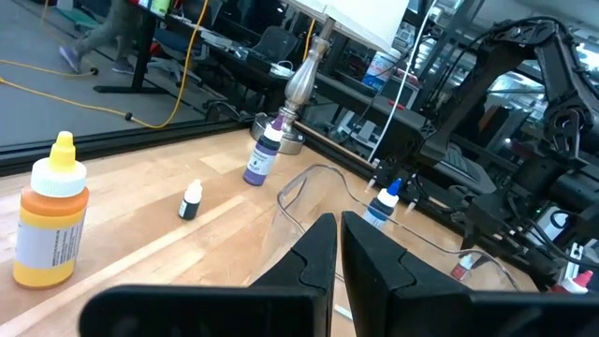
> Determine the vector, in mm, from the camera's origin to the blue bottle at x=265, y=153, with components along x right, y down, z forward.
(-57, -29, 471)
